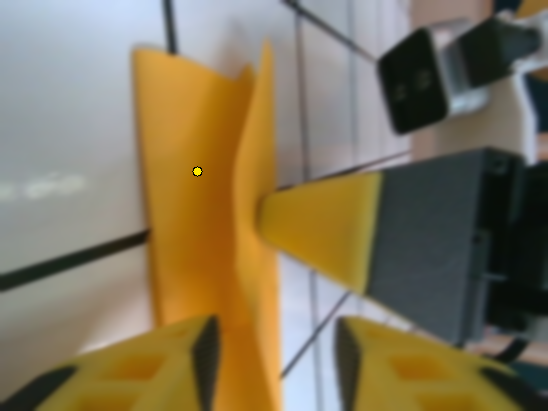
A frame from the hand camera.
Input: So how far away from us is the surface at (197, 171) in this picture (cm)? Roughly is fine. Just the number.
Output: 12
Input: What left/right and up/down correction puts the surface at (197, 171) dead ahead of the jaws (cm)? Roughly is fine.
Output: left: 3 / up: 3
